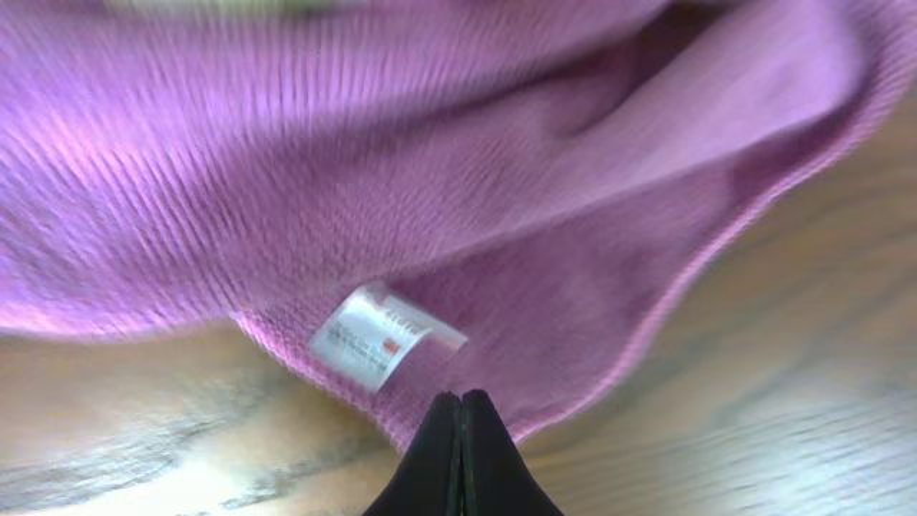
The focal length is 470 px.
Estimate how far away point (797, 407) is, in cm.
15.2
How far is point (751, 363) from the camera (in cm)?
14.8
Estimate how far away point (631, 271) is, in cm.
13.4
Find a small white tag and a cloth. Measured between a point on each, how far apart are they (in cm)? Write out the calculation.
Small white tag: pixel (377, 327), depth ≈ 11.4 cm
Cloth: pixel (513, 156), depth ≈ 11.0 cm
Offset across the image ≈ 5.2 cm
Depth offset = 11.4 - 11.0 = 0.4 cm
Distance = √(offset across the image² + depth offset²) = √(5.2² + 0.4²) = 5.2 cm
